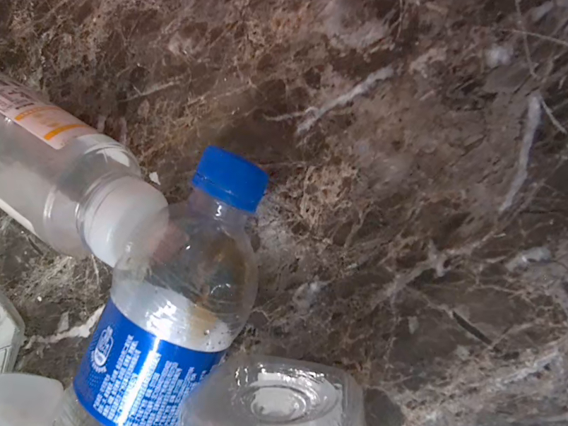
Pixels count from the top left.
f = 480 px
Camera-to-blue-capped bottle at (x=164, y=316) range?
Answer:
0.182 m
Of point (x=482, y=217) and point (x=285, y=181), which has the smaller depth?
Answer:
Point (x=482, y=217)
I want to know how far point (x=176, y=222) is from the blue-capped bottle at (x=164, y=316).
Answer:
0.036 m
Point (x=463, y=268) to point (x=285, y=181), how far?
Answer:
0.083 m
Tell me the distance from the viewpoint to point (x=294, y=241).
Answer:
0.218 m
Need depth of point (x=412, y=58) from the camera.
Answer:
0.201 m
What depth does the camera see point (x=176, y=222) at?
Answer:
0.193 m
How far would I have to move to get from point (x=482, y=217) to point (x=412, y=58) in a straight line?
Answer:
0.067 m
